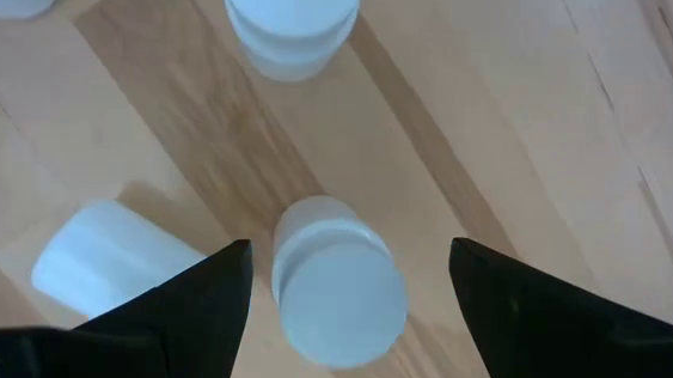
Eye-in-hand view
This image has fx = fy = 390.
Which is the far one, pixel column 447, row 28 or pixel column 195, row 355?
pixel column 447, row 28

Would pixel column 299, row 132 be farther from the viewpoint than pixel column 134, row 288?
yep

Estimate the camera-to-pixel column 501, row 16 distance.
6.8 in

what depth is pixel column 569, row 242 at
7.6 in

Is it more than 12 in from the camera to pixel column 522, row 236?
nope

